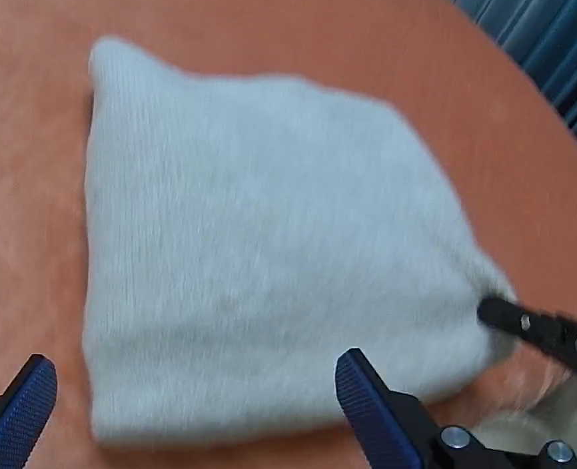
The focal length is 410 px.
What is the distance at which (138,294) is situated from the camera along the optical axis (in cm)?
16.6

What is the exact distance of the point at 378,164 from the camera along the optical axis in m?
0.273

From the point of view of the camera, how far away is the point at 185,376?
16.2 cm

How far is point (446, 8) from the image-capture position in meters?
0.990

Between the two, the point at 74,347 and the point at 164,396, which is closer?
the point at 164,396

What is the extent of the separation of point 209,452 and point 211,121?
186 mm

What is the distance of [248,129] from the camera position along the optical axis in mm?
241

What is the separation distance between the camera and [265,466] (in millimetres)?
203

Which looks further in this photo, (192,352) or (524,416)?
(524,416)

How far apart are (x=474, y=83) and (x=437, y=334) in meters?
0.613

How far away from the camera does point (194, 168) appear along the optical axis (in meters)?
0.205

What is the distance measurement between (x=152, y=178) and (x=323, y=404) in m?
0.139

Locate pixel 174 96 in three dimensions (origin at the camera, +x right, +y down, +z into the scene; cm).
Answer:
(-6.7, -8.5, 23.5)

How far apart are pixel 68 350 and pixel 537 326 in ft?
0.867

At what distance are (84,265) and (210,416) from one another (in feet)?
0.405

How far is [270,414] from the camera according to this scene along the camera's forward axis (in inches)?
6.87

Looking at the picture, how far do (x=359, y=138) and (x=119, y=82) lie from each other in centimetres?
16.7

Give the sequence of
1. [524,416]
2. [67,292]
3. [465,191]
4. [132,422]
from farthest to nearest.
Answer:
[465,191], [524,416], [67,292], [132,422]

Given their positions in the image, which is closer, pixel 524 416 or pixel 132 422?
pixel 132 422

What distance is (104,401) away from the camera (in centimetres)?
15.0

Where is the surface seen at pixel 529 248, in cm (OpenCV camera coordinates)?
(29.5, 1.4, 43.5)

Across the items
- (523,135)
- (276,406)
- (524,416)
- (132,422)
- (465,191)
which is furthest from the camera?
(523,135)

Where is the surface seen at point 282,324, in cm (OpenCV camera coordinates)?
(-0.2, 4.1, 18.7)
